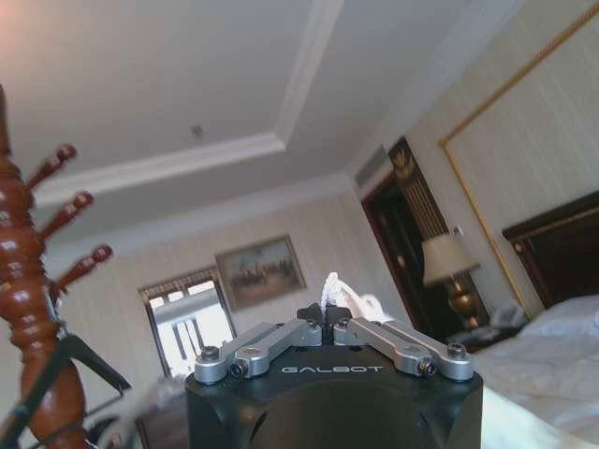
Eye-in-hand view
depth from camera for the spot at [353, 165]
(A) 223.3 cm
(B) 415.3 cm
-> B
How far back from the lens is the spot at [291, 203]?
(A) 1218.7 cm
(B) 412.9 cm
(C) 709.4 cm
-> B
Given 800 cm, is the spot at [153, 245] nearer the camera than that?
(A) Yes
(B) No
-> A
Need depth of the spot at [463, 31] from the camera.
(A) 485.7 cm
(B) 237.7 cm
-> B
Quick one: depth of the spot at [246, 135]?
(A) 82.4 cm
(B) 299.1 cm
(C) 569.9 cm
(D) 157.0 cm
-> B
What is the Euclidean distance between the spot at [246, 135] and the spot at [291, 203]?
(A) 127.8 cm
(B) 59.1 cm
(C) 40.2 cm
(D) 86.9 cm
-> A
